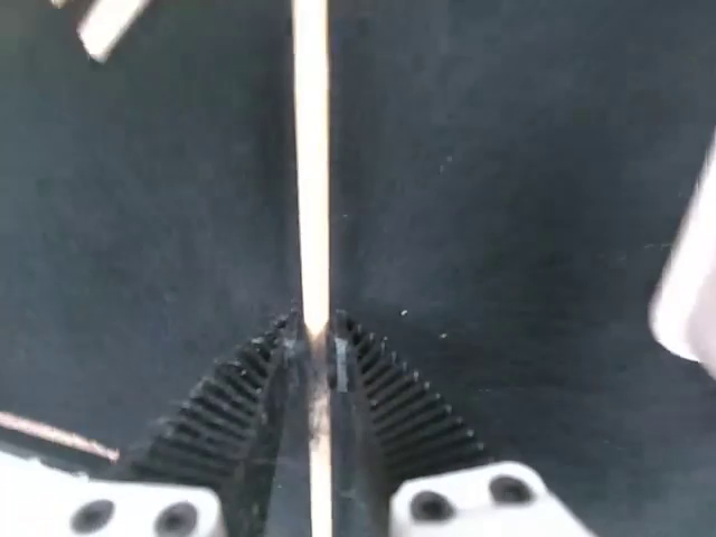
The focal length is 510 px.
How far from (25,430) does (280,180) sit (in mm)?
121

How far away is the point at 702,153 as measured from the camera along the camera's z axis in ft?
0.390

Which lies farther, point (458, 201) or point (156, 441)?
point (458, 201)

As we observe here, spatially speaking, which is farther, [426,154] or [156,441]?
[426,154]

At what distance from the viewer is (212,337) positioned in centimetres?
14.5

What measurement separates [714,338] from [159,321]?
5.62 inches

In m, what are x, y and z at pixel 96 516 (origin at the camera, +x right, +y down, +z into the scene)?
(-0.037, 0.037, 0.073)

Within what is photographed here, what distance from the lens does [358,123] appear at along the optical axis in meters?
0.118

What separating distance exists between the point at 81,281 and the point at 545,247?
123mm

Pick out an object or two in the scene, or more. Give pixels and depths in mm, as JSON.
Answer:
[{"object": "single chopstick", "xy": [310, 168], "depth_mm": 108}]

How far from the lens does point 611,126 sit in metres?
0.117

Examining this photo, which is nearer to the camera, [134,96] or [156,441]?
[156,441]

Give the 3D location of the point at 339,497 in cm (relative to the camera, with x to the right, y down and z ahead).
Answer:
(-0.4, 7.7, 16.6)

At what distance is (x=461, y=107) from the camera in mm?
117

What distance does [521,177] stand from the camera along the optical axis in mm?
123

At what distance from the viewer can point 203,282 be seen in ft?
0.449

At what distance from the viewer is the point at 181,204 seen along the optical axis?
0.418 feet

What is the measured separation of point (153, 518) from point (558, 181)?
10.8 cm
